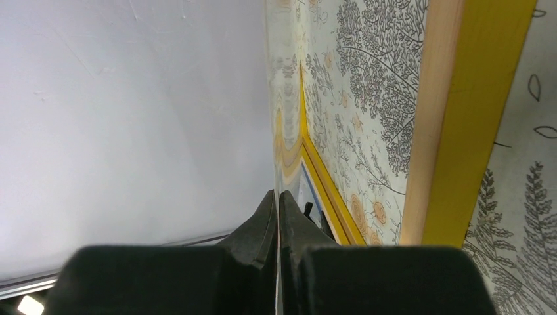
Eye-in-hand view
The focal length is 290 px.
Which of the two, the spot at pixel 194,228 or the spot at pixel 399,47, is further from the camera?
The spot at pixel 194,228

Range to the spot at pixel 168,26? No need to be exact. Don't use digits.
Four hundred ten millimetres

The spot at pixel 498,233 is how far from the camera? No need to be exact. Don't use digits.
Ninety-eight millimetres

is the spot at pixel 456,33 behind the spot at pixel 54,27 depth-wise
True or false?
False

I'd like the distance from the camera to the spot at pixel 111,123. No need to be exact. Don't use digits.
Four hundred eighty-six millimetres

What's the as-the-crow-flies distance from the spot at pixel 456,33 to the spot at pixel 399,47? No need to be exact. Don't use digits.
Sixty-six millimetres

